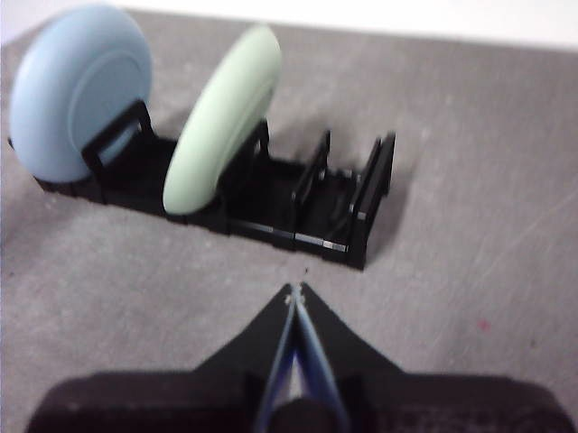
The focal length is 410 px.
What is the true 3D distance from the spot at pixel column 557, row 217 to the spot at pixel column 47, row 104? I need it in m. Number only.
0.489
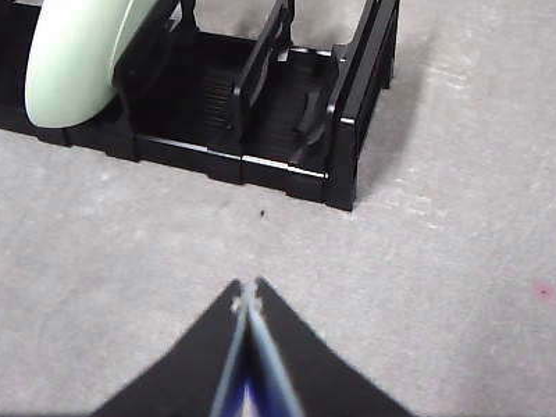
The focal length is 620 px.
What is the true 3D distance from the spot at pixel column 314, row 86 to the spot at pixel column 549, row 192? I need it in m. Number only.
0.159
